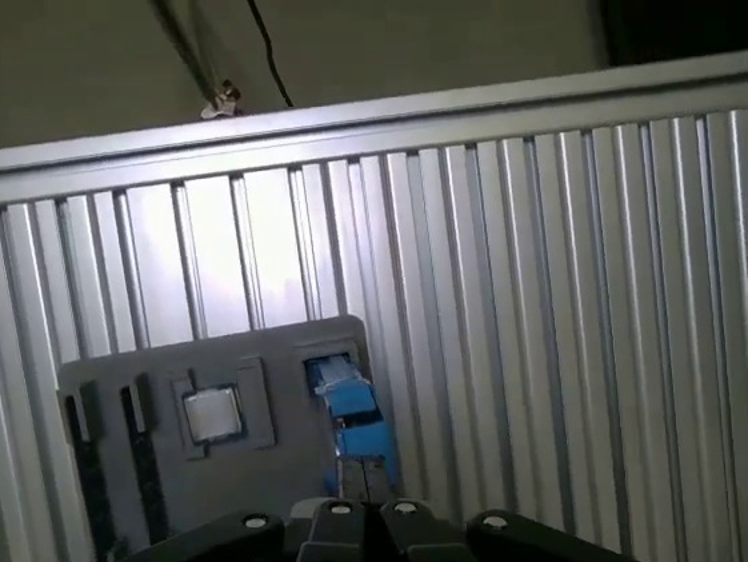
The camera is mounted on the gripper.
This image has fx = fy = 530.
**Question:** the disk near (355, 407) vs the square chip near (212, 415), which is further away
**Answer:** the square chip

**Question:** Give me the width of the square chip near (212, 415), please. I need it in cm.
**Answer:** The square chip near (212, 415): about 3 centimetres.

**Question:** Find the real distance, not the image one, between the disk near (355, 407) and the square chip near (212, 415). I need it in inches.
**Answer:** I get 7 inches.

